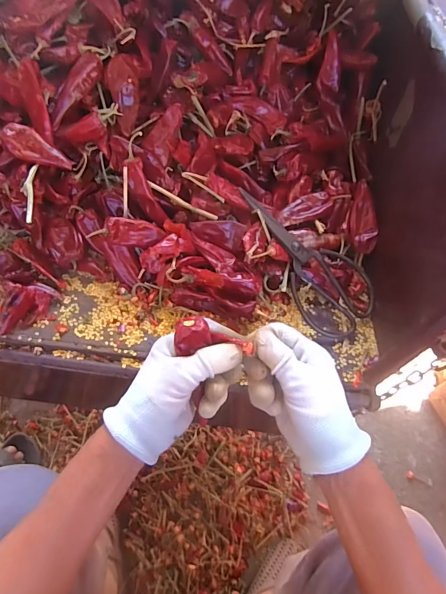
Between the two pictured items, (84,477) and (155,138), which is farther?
(155,138)

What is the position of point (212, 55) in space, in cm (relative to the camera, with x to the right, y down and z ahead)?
(-1.5, -31.0, 46.5)

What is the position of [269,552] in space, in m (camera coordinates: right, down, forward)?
(0.082, 0.465, 0.689)

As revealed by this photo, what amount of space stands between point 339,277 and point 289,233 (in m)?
0.08

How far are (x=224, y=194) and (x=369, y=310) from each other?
0.698ft

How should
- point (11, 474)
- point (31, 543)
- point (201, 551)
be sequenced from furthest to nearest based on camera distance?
point (201, 551) → point (11, 474) → point (31, 543)

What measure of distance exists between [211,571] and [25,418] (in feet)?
1.52

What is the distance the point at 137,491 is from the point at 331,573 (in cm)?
41.1

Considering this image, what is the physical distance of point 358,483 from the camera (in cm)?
30.3

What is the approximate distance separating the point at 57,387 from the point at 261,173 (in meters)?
0.60

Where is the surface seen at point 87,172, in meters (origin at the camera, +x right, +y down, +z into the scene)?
(-0.176, -0.161, 0.458)

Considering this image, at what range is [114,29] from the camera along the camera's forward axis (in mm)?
415

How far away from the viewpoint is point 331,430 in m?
0.30

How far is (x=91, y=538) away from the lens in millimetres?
282

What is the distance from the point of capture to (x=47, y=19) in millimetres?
393

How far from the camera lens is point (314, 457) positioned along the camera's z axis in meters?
0.31

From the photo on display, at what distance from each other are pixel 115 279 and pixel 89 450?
20.8 cm

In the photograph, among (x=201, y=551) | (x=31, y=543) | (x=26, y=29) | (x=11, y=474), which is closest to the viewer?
(x=31, y=543)

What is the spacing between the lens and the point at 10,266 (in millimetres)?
413

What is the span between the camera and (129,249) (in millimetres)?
413

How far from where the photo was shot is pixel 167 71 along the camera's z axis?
436 millimetres

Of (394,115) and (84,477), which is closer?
(84,477)

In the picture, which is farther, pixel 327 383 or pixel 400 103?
pixel 400 103
